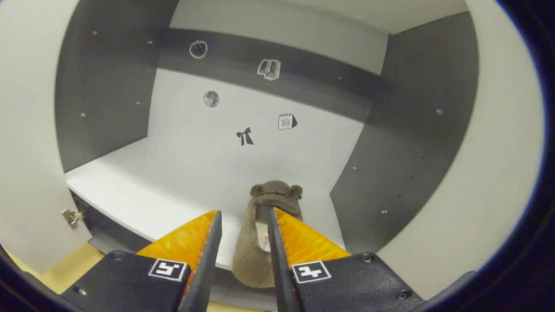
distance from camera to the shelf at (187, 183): 336 mm
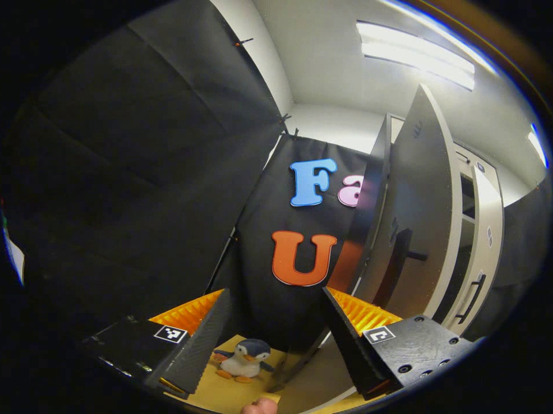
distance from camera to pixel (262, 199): 814 mm
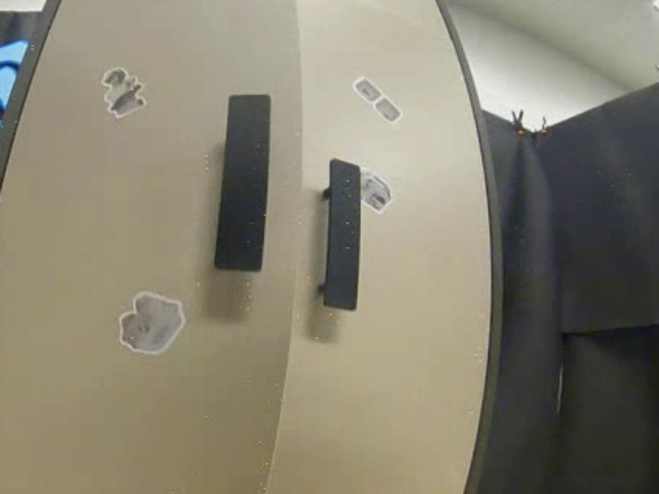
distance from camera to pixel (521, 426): 895 mm
